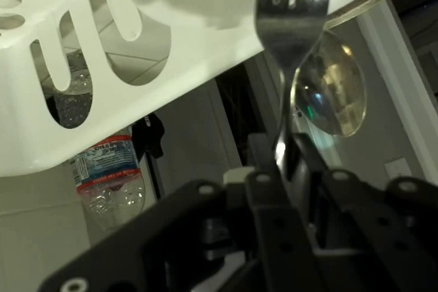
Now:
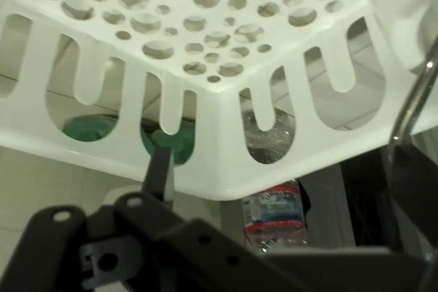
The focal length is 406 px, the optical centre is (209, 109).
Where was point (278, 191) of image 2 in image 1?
[104, 144]
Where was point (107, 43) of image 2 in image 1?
out of view
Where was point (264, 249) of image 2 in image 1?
[99, 206]
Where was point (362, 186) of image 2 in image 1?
[233, 81]
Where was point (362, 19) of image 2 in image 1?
out of view
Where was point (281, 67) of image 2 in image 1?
[67, 13]
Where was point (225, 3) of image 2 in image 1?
out of view
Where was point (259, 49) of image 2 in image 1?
out of view
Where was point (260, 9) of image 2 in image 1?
out of view
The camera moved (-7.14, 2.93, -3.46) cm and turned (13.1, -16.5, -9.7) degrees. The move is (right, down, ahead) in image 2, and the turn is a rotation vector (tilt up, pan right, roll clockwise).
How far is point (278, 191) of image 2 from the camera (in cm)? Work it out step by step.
Same point in image 1: (104, 144)
Lens distortion: small
With the camera's turn undone = (104, 144) rotated by (-13.1, 16.5, 9.7) degrees = (209, 230)
Disparity in x = 209 - 278 = -69 px
Pixels from centre = 209 - 209 = 0 px
Depth = (focal length * move right - pixels from centre * move ahead) / disparity = (406 * (-7.14) - 0 * (-3.46)) / (-69) = (-2898.84 - 0) / (-69) = -2898.84 / (-69) = 42.0 cm
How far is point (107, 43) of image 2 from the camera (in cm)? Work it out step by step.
Same point in image 1: out of view, so can't triangulate
Estimated depth ≈ 34.7 cm
